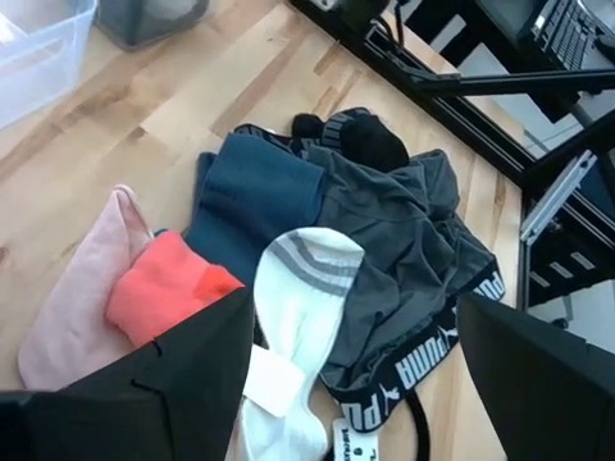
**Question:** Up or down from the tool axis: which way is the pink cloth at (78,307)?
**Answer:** Down.

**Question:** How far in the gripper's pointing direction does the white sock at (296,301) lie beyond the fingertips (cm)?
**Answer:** 19.9 cm.

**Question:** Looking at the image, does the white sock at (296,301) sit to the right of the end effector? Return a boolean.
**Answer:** False

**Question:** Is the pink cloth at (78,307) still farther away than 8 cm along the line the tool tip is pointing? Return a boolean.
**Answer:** True

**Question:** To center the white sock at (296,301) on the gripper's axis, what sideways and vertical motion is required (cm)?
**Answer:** Left 2.9 cm / down 10.8 cm.

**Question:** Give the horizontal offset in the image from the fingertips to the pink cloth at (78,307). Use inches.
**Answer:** Left 6.4 in.

